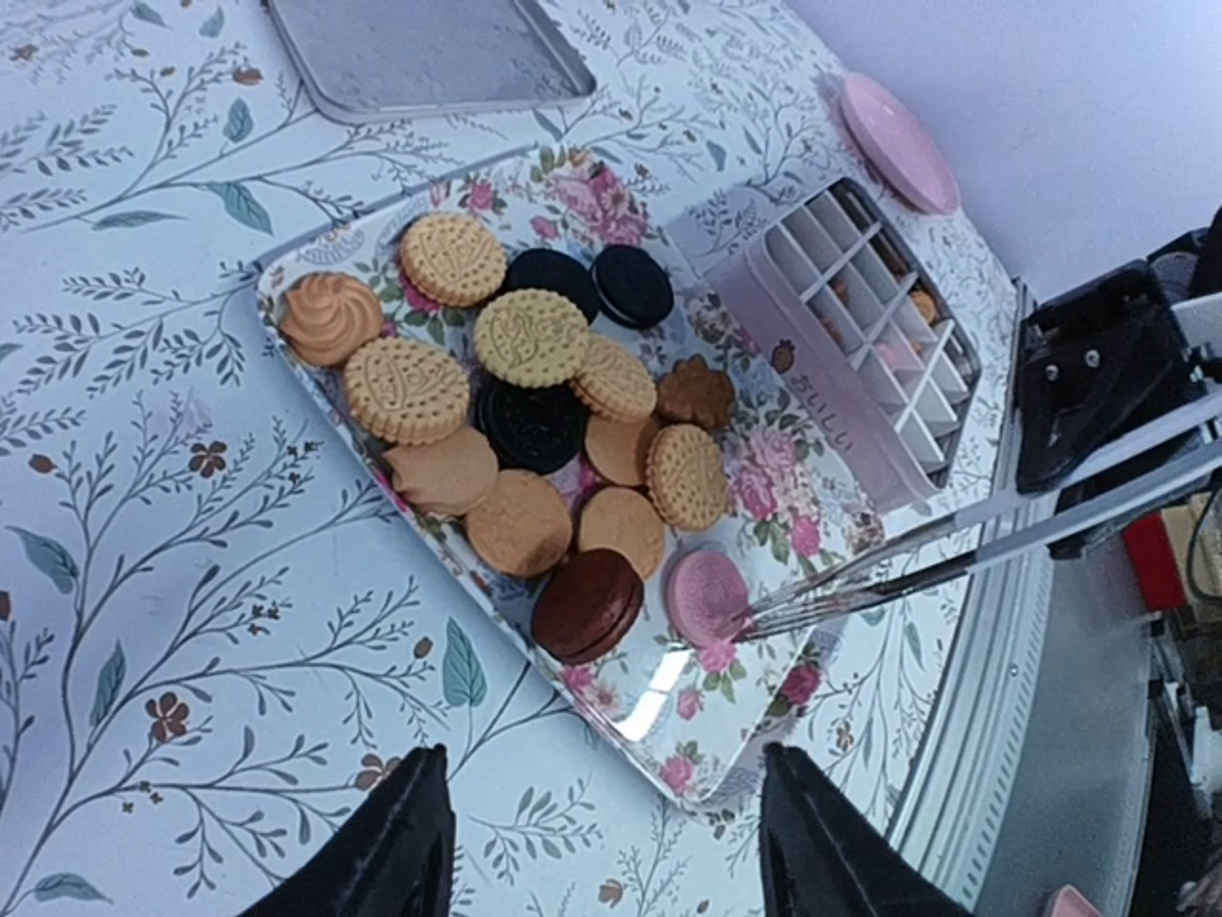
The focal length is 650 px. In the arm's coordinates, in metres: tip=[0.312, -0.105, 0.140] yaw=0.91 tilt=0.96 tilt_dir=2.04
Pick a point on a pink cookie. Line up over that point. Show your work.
Pink cookie: pixel (707, 597)
Going straight down, the gripper lands at: (399, 732)
Offset right in the picture ~ 0.133 m
Offset up in the picture ~ 0.060 m
Picture right, in the arm's axes = (cos(yaw), sin(yaw)) = (cos(0.91), sin(0.91)) = (0.614, 0.790)
Picture up, in the arm's axes = (-sin(yaw), cos(yaw)) = (-0.790, 0.614)
Move = offset right * picture right + offset up * picture up = 0.133 * (0.614, 0.790) + 0.060 * (-0.790, 0.614) = (0.034, 0.142) m
Target = tip + move = (0.312, -0.105) + (0.034, 0.142) = (0.346, 0.037) m
Distance to move = sqrt(0.034**2 + 0.142**2) = 0.146 m
Lined up to begin with (within 0.02 m)? 0.146 >= 0.02, so no
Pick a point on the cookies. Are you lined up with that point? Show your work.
Cookies: pixel (531, 335)
Going straight down, the gripper lands at: (399, 732)
Offset right in the picture ~ 0.034 m
Offset up in the picture ~ 0.155 m
Picture right, in the arm's axes = (cos(yaw), sin(yaw)) = (cos(0.91), sin(0.91)) = (0.614, 0.790)
Picture up, in the arm's axes = (-sin(yaw), cos(yaw)) = (-0.790, 0.614)
Move = offset right * picture right + offset up * picture up = 0.034 * (0.614, 0.790) + 0.155 * (-0.790, 0.614) = (-0.102, 0.122) m
Target = tip + move = (0.312, -0.105) + (-0.102, 0.122) = (0.210, 0.017) m
Distance to move = sqrt((-0.102)**2 + 0.122**2) = 0.159 m
Lined up (within 0.02 m)? 0.159 >= 0.02, so no
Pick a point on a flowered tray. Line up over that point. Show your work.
Flowered tray: pixel (776, 459)
Going straight down, the gripper lands at: (399, 732)
Offset right in the picture ~ 0.188 m
Offset up in the picture ~ 0.139 m
Picture right, in the arm's axes = (cos(yaw), sin(yaw)) = (cos(0.91), sin(0.91)) = (0.614, 0.790)
Picture up, in the arm's axes = (-sin(yaw), cos(yaw)) = (-0.790, 0.614)
Move = offset right * picture right + offset up * picture up = 0.188 * (0.614, 0.790) + 0.139 * (-0.790, 0.614) = (0.006, 0.234) m
Target = tip + move = (0.312, -0.105) + (0.006, 0.234) = (0.318, 0.129) m
Distance to move = sqrt(0.006**2 + 0.234**2) = 0.234 m
Lined up to begin with (within 0.02 m)? 0.234 >= 0.02, so no
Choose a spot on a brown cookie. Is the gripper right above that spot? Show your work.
Brown cookie: pixel (587, 604)
Going straight down, the gripper lands at: (399, 732)
Offset right in the picture ~ 0.054 m
Offset up in the picture ~ 0.047 m
Picture right, in the arm's axes = (cos(yaw), sin(yaw)) = (cos(0.91), sin(0.91)) = (0.614, 0.790)
Picture up, in the arm's axes = (-sin(yaw), cos(yaw)) = (-0.790, 0.614)
Move = offset right * picture right + offset up * picture up = 0.054 * (0.614, 0.790) + 0.047 * (-0.790, 0.614) = (-0.004, 0.072) m
Target = tip + move = (0.312, -0.105) + (-0.004, 0.072) = (0.308, -0.033) m
Distance to move = sqrt((-0.004)**2 + 0.072**2) = 0.072 m
Lined up (within 0.02 m)? 0.072 >= 0.02, so no
